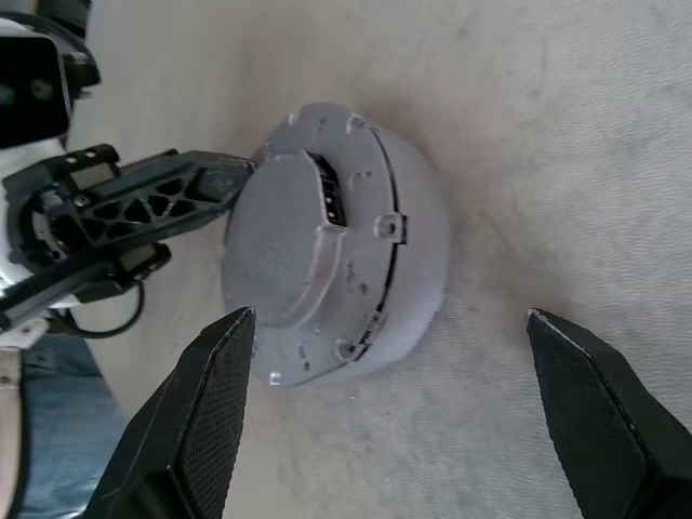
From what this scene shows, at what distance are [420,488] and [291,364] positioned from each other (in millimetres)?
52

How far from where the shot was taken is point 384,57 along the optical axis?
15.6cm

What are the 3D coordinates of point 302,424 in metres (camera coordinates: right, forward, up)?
(-0.014, 0.162, -0.064)

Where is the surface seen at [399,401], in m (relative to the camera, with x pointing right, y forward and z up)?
(0.019, 0.131, -0.045)

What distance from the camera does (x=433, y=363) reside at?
0.406 feet

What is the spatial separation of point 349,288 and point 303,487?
0.305 ft

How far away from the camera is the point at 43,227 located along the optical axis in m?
0.154

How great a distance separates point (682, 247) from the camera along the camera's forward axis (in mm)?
87

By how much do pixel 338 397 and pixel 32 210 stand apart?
130 millimetres

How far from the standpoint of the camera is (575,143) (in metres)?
0.103

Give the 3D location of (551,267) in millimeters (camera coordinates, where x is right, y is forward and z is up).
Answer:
(52, 104, -3)

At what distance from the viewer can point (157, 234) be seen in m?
0.151

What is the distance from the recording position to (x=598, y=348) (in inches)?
3.10

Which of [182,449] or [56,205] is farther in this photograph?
[56,205]

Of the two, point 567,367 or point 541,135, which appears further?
point 541,135

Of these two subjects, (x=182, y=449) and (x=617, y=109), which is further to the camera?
(x=617, y=109)

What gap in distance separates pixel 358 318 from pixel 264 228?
0.153 feet

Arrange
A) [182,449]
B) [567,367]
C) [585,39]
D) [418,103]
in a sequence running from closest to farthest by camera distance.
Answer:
[182,449] < [567,367] < [585,39] < [418,103]

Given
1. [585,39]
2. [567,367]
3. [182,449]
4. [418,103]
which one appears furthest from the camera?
[418,103]

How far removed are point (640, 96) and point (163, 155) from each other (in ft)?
0.455

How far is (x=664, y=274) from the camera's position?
8.9 cm

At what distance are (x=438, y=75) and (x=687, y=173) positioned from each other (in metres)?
0.076

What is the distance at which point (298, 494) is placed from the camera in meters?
0.159
